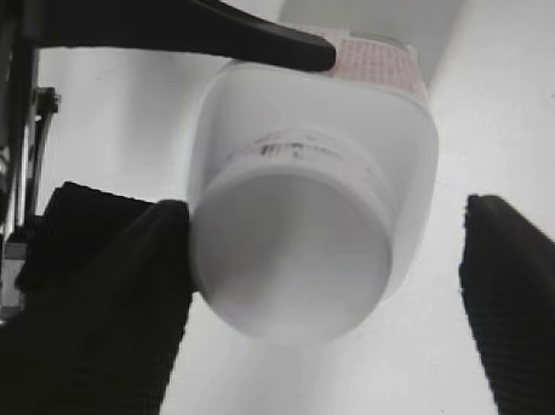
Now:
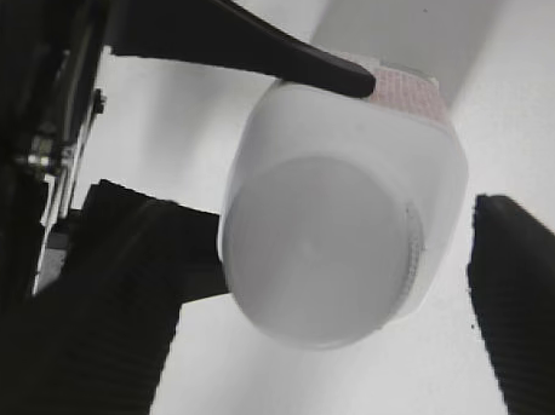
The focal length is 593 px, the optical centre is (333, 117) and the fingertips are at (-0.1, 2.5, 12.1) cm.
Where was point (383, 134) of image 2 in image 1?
[347, 110]
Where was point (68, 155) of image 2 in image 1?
[0, 160]
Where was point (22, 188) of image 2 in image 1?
out of view
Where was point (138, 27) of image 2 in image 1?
[61, 14]
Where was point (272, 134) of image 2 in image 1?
[228, 119]
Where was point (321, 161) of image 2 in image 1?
[283, 145]
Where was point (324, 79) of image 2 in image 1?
[280, 55]
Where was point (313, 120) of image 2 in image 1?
[270, 100]
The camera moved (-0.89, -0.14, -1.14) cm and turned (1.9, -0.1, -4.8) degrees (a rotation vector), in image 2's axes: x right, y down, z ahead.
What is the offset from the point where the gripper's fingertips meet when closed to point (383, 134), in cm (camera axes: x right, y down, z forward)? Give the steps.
Same point in image 1: (347, 110)
Lens distortion: small
With the camera's turn undone = (347, 110) rotated by (-1.9, 0.1, 4.8) degrees = (348, 131)
Shift in x = 348 - 383 = -35 px
Pixels from centre = 348 - 333 = 15 px
Depth = (focal length * move right - pixels from centre * move ahead) / shift = (593 * (-0.89) - 15 * (-1.14)) / (-35) = (-527.77 - (-17.1)) / (-35) = -510.67 / (-35) = 14.6 cm
Right of the camera = (x - centre x) * depth / focal length = (383 - 333) * 14.6 / 593 = 1.2 cm
Down from the camera = (y - centre y) * depth / focal length = (134 - 117) * 14.6 / 593 = 0.4 cm
Offset = (right, down, depth) - fingertips = (1.2, 0.4, 14.6) - (-0.1, 2.5, 12.1) = (1.3, -2.1, 2.5) cm
Is that point where the fingertips would close? no
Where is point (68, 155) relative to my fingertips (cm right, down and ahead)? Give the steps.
Same point in image 1: (0, 160)
Lens distortion: small
With the camera's turn undone = (0, 160) rotated by (-1.9, 0.1, 4.8) degrees = (-3, 152)
Shift in x = -3 - 68 = -71 px
Pixels from centre = -3 - 333 = -336 px
Depth = (focal length * move right - pixels from centre * move ahead) / shift = (593 * (-0.89) - (-336) * (-1.14)) / (-71) = (-527.77 - 383.04) / (-71) = -910.81 / (-71) = 12.8 cm
Right of the camera = (x - centre x) * depth / focal length = (68 - 333) * 12.8 / 593 = -5.7 cm
Down from the camera = (y - centre y) * depth / focal length = (155 - 117) * 12.8 / 593 = 0.8 cm
Offset = (right, down, depth) - fingertips = (-5.7, 0.8, 12.8) - (-0.1, 2.5, 12.1) = (-5.6, -1.7, 0.7) cm
Is that point where the fingertips would close? no
